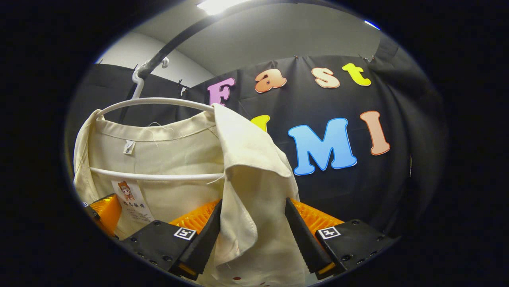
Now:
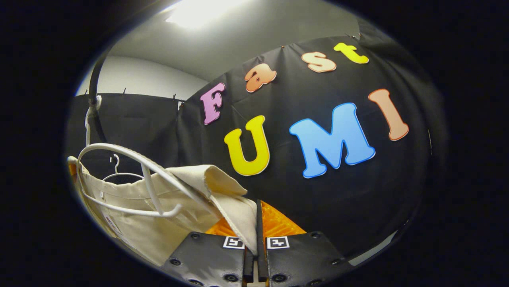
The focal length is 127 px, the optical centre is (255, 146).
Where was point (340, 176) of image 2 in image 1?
[325, 177]
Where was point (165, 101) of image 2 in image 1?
[170, 84]
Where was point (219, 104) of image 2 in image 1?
[226, 97]
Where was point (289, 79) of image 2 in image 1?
[296, 88]
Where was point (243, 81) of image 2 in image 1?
[253, 81]
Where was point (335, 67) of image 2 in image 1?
[339, 85]
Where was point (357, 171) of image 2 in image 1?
[340, 175]
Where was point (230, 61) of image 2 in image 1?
[238, 58]
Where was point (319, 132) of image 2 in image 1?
[313, 138]
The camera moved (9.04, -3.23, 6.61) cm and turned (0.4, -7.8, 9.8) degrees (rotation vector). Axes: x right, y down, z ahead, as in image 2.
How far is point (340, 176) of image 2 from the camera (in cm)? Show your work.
Match in image 1: (325, 177)
Lens distortion: too large to triangulate
Depth ~ 41.9 cm
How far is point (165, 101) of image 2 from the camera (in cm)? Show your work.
Match in image 1: (170, 84)
Lens distortion: too large to triangulate
Depth ~ 95.9 cm
